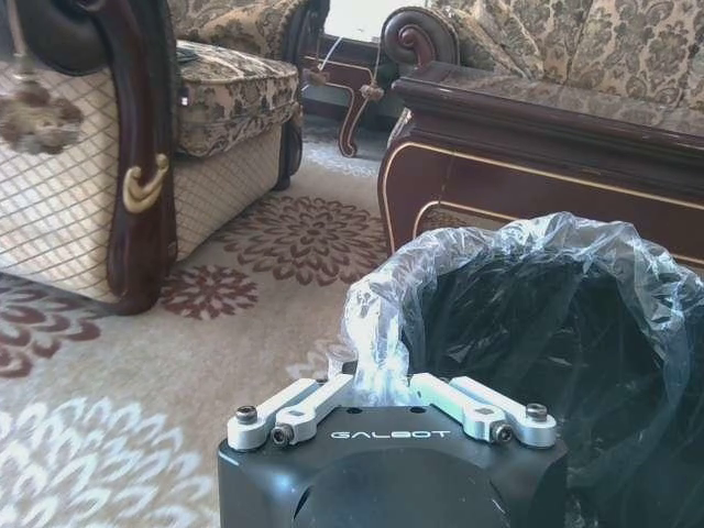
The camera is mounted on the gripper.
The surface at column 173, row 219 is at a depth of 34 inches.
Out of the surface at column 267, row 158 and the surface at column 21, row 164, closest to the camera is the surface at column 21, row 164.
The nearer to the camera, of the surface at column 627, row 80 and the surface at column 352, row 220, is the surface at column 352, row 220.
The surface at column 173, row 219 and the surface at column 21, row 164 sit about 10 inches from each other.
